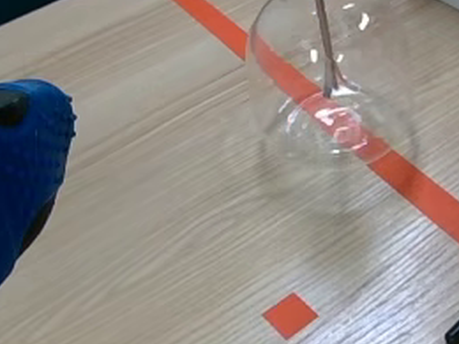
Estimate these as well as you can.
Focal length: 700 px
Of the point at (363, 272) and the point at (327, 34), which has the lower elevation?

The point at (363, 272)

